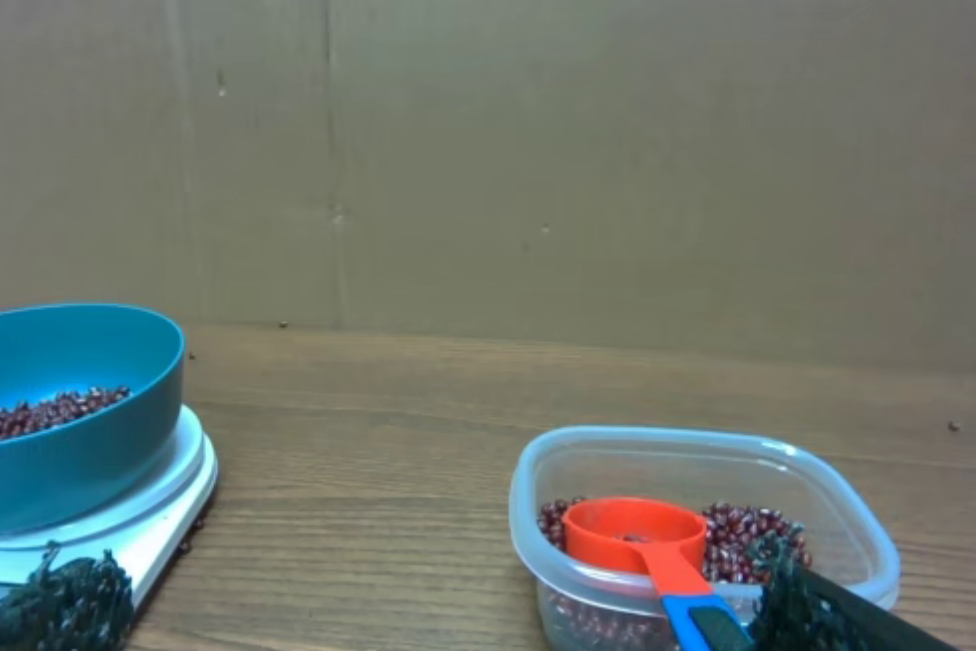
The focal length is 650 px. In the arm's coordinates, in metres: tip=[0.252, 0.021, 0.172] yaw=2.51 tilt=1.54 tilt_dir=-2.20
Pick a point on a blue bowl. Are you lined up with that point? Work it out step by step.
Blue bowl: at (2, 488)
Where the gripper would land if lowered vertically: below the image
Offset right in the image: about -0.196 m
Offset up in the image: about 0.159 m
Image right, in the arm's axes = (cos(yaw), sin(yaw)) = (cos(2.51), sin(2.51)) = (-0.807, 0.590)
Image up, in the arm's axes = (-sin(yaw), cos(yaw)) = (-0.590, -0.807)
Move = offset right * image right + offset up * image up = -0.196 * (-0.807, 0.590) + 0.159 * (-0.590, -0.807) = (0.064, -0.244) m
Goal = tip + move = (0.252, 0.021) + (0.064, -0.244) = (0.316, -0.223) m
Distance to move = sqrt(0.064^2 + (-0.244)^2) = 0.252 m
Lined up (within 0.02 m)? 0.252 >= 0.02, so no
